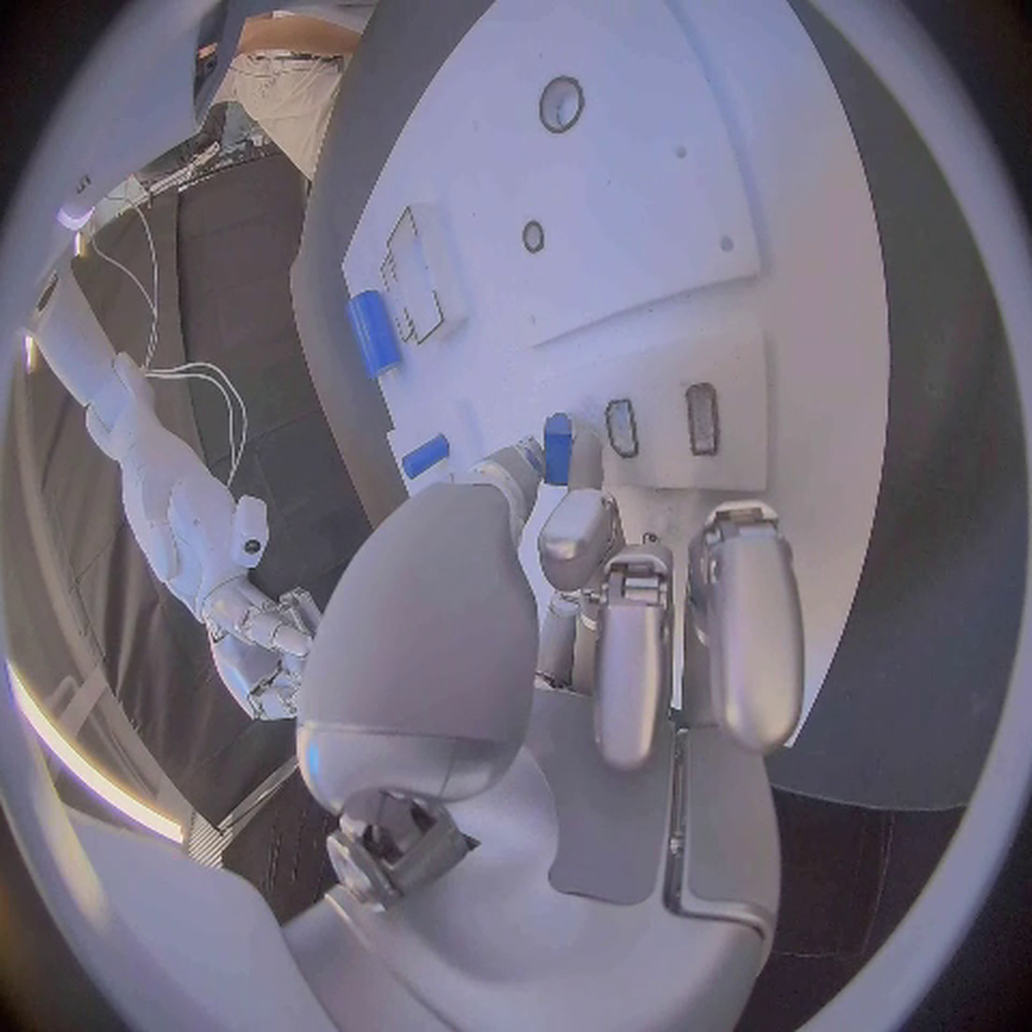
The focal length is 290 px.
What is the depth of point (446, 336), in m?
0.183
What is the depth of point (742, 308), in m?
0.075
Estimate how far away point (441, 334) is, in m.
0.171
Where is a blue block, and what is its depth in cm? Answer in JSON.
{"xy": [370, 321], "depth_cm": 20.5}
